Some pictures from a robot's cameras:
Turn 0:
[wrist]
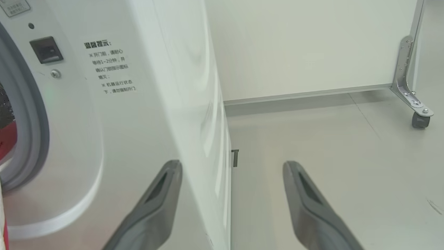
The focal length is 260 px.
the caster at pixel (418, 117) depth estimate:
799 millimeters
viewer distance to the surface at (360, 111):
967 millimeters
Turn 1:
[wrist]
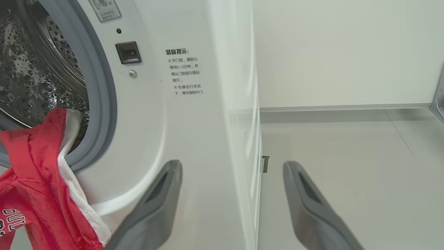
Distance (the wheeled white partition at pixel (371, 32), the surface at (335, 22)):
114 millimeters
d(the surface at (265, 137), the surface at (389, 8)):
546 millimeters
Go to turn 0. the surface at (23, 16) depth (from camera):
232 millimeters
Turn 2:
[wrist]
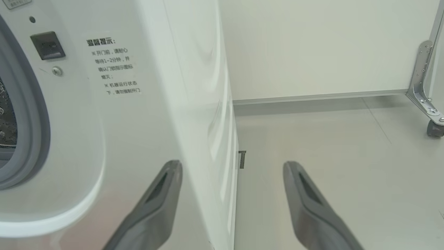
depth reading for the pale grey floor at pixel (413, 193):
616 millimeters
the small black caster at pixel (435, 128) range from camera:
759 millimeters
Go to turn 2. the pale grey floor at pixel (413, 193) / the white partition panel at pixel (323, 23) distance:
539 millimeters
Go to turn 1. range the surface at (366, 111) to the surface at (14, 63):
1175 millimeters
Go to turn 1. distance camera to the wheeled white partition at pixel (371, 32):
831 millimeters
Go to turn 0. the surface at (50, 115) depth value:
283 millimeters
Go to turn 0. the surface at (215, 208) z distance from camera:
436 millimeters
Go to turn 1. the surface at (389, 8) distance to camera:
796 millimeters
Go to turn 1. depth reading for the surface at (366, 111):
1074 millimeters
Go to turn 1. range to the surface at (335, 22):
836 millimeters
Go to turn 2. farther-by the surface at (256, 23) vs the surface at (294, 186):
738 millimeters
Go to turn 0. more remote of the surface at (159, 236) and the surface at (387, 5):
the surface at (387, 5)
